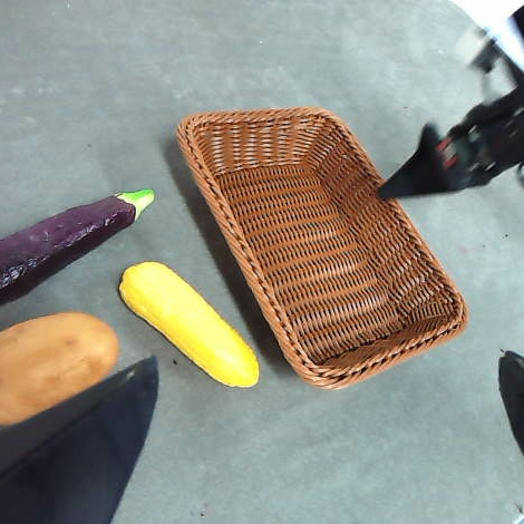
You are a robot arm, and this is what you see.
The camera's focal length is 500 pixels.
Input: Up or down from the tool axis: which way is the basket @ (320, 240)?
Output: down
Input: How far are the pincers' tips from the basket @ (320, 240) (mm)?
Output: 407 millimetres
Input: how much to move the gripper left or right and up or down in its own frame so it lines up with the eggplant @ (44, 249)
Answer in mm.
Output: left: 216 millimetres and down: 49 millimetres
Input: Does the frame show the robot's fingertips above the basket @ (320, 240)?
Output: no
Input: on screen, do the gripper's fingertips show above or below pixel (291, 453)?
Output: above
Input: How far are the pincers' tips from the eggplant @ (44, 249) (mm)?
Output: 334 millimetres
